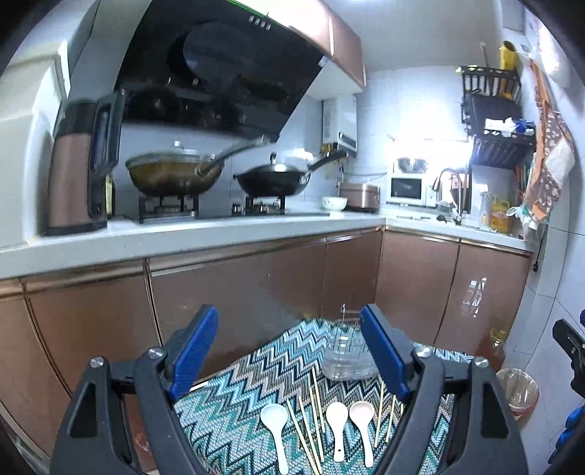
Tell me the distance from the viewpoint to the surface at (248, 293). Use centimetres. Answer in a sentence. The estimated depth of the surface at (248, 293) from the camera is 52.7 cm.
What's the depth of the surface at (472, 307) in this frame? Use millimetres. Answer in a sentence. The surface at (472, 307) has a depth from the camera of 858 mm.
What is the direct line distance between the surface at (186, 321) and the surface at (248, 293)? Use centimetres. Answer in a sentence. Measured in 3D, the distance from the surface at (186, 321) to the surface at (248, 293) is 16.8 cm.
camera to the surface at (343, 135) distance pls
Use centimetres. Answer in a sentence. The camera sees the surface at (343, 135) at a depth of 149.5 cm.
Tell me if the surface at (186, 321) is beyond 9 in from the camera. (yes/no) Yes.
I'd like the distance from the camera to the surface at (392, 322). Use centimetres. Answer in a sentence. Relative to the camera, the surface at (392, 322) sits at a depth of 120.1 cm.
